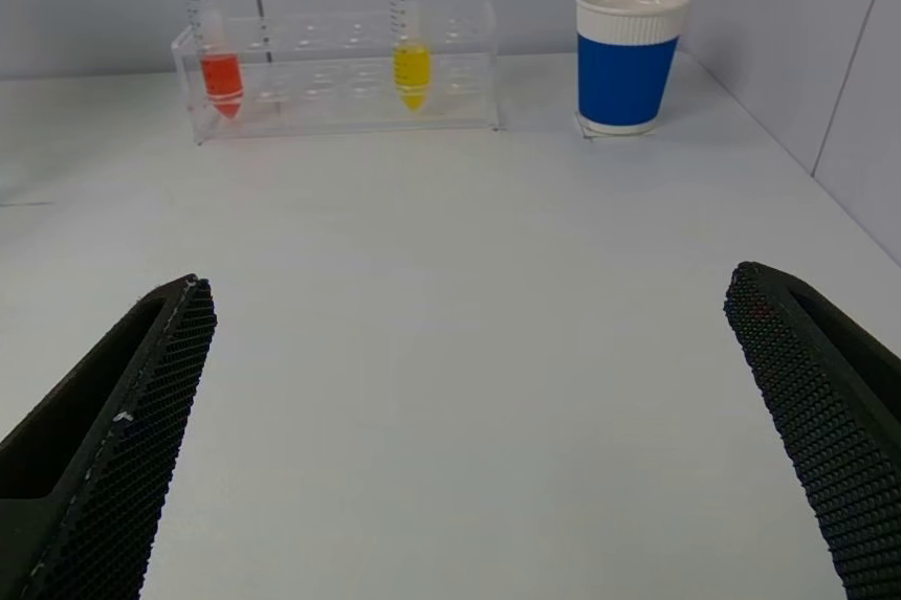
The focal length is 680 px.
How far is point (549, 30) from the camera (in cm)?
65.9
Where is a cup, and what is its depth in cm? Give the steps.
Pixel: (629, 13)
Opposite edges: (577, 58), (672, 58)
Size in the image = 672 - 577 = 95 px
Physical size: about 6.3 cm
Distance = focal length * physical size / size in the image = 680 * 6.3 / 95 = 45.1 cm
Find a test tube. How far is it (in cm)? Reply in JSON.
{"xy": [410, 72], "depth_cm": 50.4}
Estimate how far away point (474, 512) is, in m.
0.25
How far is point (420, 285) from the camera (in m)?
0.37
